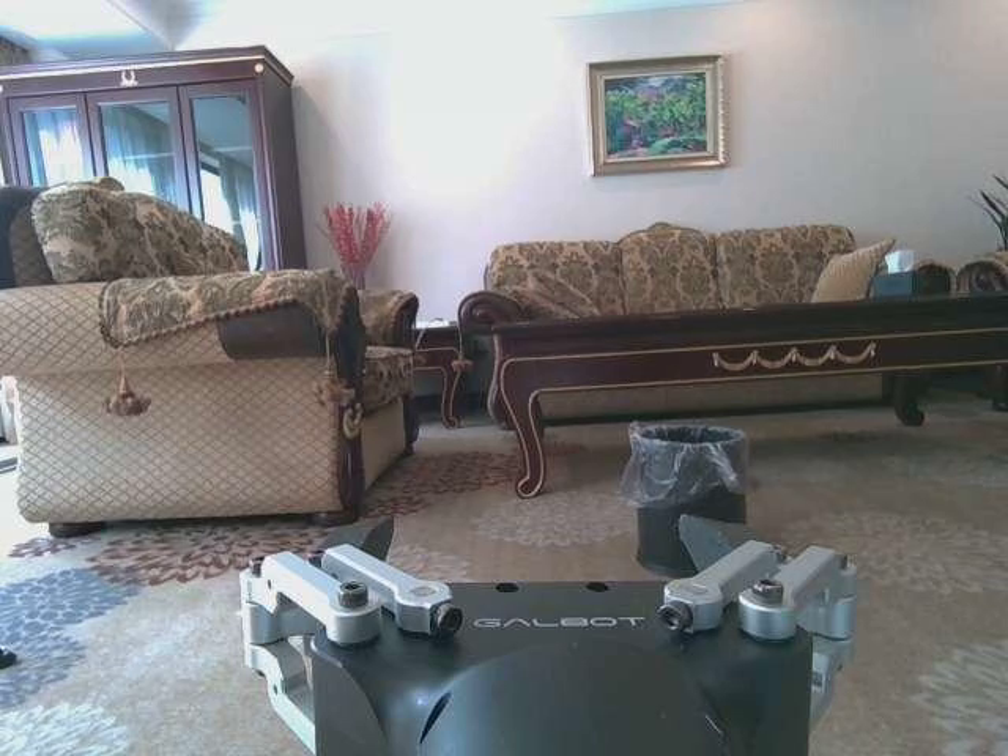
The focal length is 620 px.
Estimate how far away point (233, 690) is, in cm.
90.7
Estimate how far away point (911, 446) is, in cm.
212.6
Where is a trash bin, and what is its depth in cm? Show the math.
Location: (684, 468)
Opposite edges: (628, 498), (744, 503)
Size in the image = √((744 - 628)² + (503 - 498)²) = 116 px
Actual size ≈ 22.1 cm
Distance = focal length × actual size / size in the image = 620 × 22.1 / 116 = 118.1 cm
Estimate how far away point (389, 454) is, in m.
2.165
